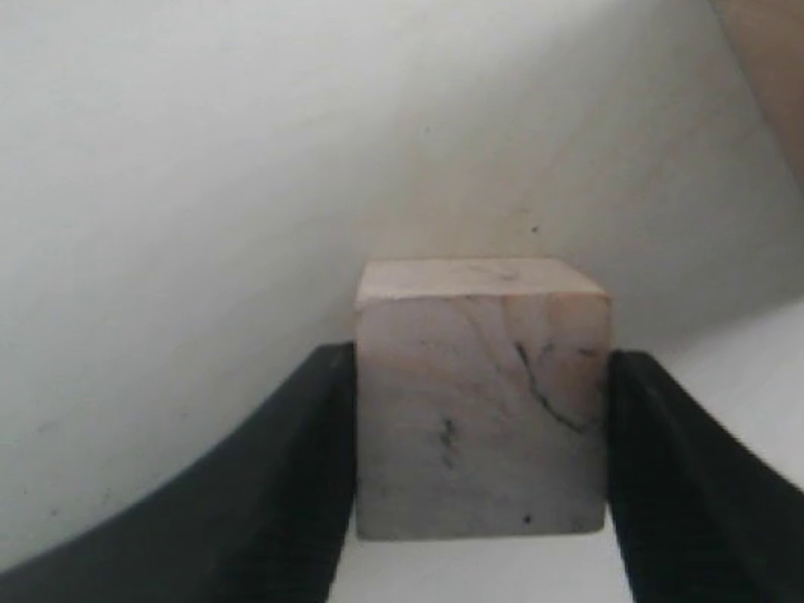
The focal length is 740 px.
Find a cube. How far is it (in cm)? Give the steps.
Position in the image: (483, 353)
Endpoints: (358, 399), (604, 399)
Apparent span = 604 - 358 = 246 px
Real span ≈ 3.7 cm
Distance from the camera = focal length * real span / apparent span = 740 * 3.7 / 246 = 11.1 cm
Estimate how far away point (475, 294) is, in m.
0.11
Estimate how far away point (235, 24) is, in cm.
14.6
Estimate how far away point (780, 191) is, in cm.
16.2
